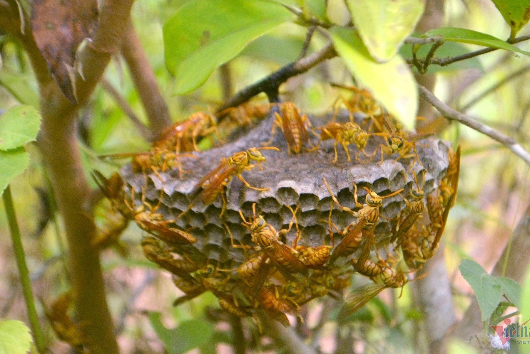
### If you measured straight from the paper wasp @ column 227, row 175 to the yellow-green leaf @ column 380, row 76 with a ruler, what would you get in centimeters?
6.2

### In this picture, how far from the camera is the yellow-green leaf @ column 380, row 76 in centimeters?
17.3

### Can you tell how far point column 198, row 191 is from the camera in centimeters?
21.5

### Is the paper wasp @ column 227, row 175 nearer than 10 cm to the camera or not? Reply YES or NO.
NO.

### Is point column 52, row 39 less than 40 cm out from the lens? Reply YES or NO.
YES.

### Depth reading at point column 70, row 22 in centimeters?
20.5

### How distant is point column 52, row 39 from point column 198, row 191 in centimeters?
6.2

